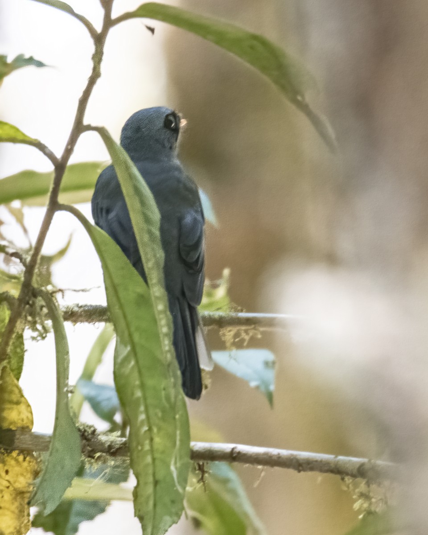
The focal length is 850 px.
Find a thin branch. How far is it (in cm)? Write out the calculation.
Position in the image: (206, 316)
Edge pixels: (61, 310), (300, 318)
Span in the image = √((300 - 61)² + (318 - 310)²) = 239 px
Physical span ≈ 13.5 cm
Distance = focal length × physical span / span in the image = 850 × 13.5 / 239 = 48.0 cm
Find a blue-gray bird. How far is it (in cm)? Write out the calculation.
Position in the image: (174, 229)
Edge pixels: (138, 111), (198, 398)
Span in the image = √((198 - 138)² + (398 - 111)²) = 293 px
Physical span ≈ 16.3 cm
Distance = focal length × physical span / span in the image = 850 × 16.3 / 293 = 47.3 cm
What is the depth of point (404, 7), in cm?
51.2
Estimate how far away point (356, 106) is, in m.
0.550
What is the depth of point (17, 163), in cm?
58.2
